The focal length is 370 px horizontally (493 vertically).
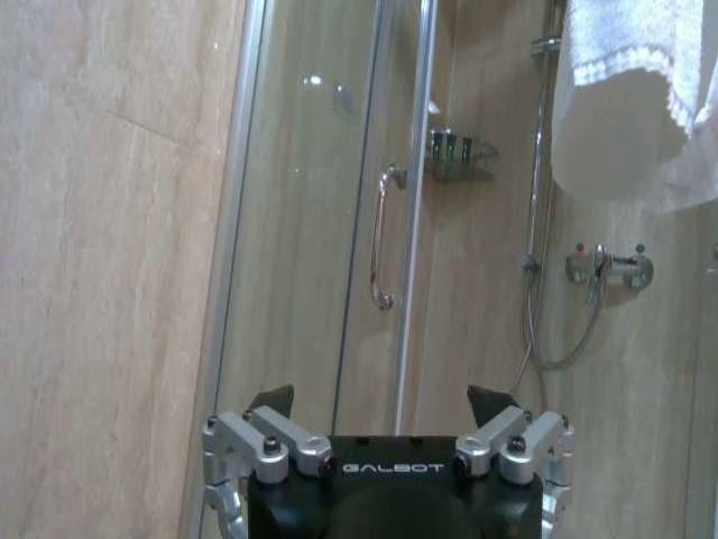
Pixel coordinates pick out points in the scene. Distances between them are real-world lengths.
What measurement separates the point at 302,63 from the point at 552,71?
0.842 meters

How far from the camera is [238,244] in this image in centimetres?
79.3

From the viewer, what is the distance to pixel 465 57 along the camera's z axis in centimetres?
143.3

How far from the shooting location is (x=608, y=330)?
101.7 cm

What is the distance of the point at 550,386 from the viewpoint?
109.6 cm

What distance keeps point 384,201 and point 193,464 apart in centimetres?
58.0

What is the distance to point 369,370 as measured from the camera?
0.538 m

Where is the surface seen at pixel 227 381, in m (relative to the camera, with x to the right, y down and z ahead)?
(-0.292, 0.167, 0.775)

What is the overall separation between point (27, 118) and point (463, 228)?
119.4cm

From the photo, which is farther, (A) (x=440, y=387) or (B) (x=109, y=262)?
(A) (x=440, y=387)

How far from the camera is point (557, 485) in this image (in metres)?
0.170

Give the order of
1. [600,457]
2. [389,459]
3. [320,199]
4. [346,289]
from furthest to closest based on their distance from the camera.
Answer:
[600,457] → [320,199] → [346,289] → [389,459]

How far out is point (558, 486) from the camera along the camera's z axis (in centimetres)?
17.0

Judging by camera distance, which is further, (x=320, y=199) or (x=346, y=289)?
(x=320, y=199)

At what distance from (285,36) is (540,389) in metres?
1.019

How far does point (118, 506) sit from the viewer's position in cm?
69.5

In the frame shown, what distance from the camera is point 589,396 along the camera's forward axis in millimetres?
1027

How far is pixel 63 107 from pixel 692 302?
4.555 ft

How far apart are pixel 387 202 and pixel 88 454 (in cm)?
63.8

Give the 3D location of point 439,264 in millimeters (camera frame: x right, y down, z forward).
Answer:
(289, -34, 1406)

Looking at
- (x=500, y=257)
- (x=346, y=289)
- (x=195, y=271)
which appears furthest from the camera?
(x=500, y=257)

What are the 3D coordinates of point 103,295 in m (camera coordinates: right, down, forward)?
(-0.475, 0.027, 0.659)

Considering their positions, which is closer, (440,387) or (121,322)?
(121,322)
